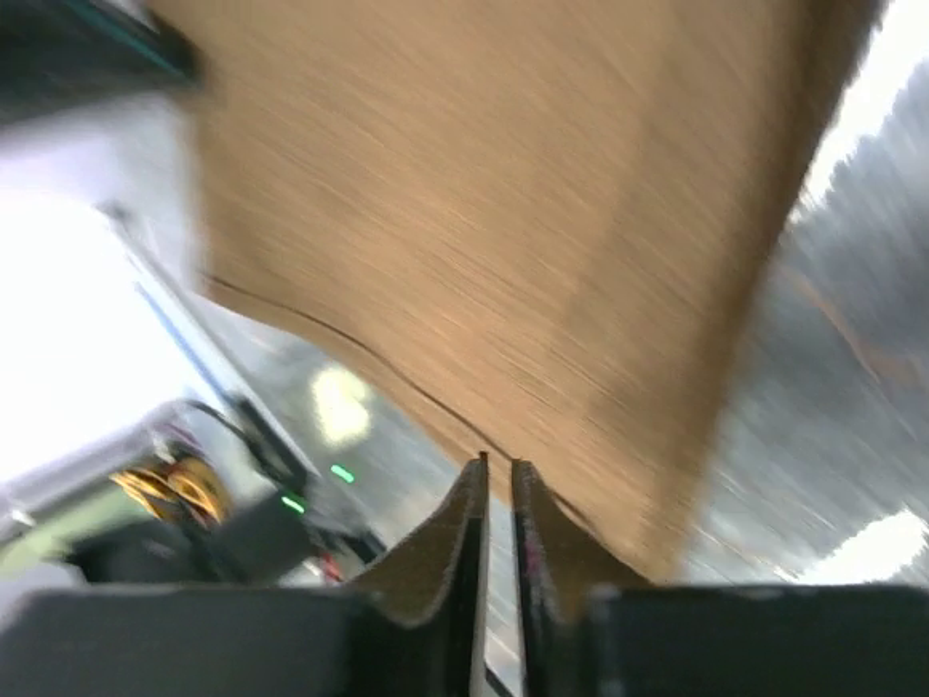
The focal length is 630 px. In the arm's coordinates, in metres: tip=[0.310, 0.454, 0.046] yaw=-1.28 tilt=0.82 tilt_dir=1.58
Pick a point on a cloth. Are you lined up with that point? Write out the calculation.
Cloth: at (517, 207)
Spot straight below the gripper: (584, 413)
Error right in the picture ≈ -0.023 m
Error up in the picture ≈ 0.050 m
Picture right, in the arm's axes = (cos(yaw), sin(yaw)) = (cos(-1.28), sin(-1.28)) = (0.287, -0.958)
Picture up, in the arm's axes = (-sin(yaw), cos(yaw)) = (0.958, 0.287)
Move = error right · picture right + error up · picture up = -0.023 · (0.287, -0.958) + 0.050 · (0.958, 0.287) = (0.041, 0.036) m
Goal = tip + move = (0.310, 0.454) + (0.041, 0.036) = (0.351, 0.490) m
Length of the move = √(0.041² + 0.036²) = 0.055 m
Lined up (within 0.02 m)? 0.055 ≥ 0.02, so no
